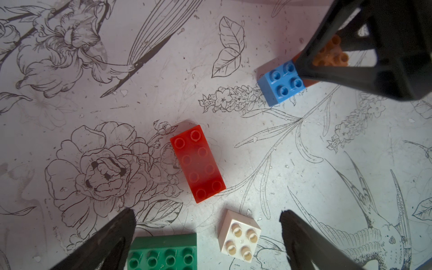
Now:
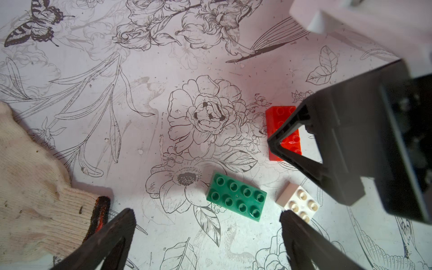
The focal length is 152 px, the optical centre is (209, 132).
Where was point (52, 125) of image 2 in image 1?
out of view
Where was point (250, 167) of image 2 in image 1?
[176, 214]
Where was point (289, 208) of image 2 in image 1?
[226, 251]
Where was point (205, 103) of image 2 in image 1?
[94, 163]
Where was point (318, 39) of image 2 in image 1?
[212, 10]
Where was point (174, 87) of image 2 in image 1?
[46, 161]
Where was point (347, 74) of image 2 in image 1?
[260, 46]
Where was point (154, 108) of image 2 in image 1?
[31, 199]
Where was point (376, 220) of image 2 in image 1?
[332, 205]
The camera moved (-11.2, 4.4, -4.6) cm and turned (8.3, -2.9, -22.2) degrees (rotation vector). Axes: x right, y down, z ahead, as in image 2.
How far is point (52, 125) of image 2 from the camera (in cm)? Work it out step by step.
Same point in image 1: out of view, so can't triangulate
Estimated depth: about 18.9 cm
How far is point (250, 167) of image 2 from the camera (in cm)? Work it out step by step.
Same point in image 1: (176, 214)
Lens distortion: small, but non-square pixels can throw off triangulation
Estimated depth: about 19.7 cm
